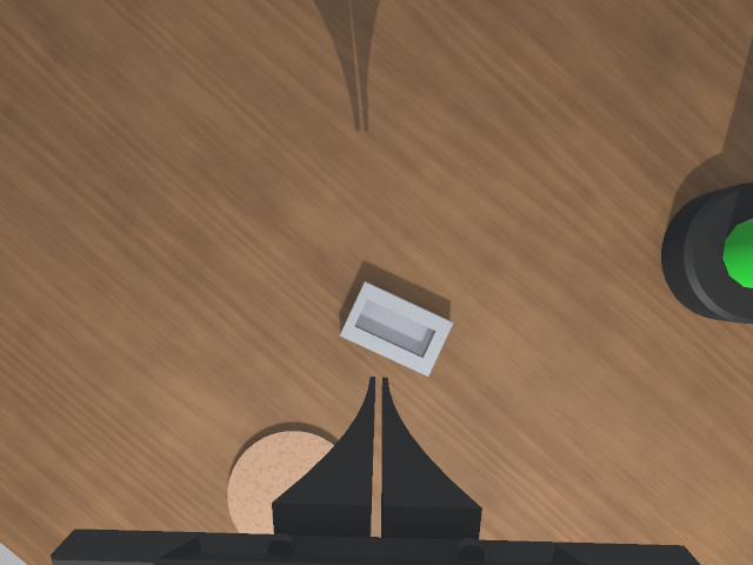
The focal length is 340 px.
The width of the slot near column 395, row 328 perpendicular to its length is 19 mm.
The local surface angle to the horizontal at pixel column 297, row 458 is 0 deg.
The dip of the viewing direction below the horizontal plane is 89 deg.
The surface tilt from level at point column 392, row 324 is 0 deg.
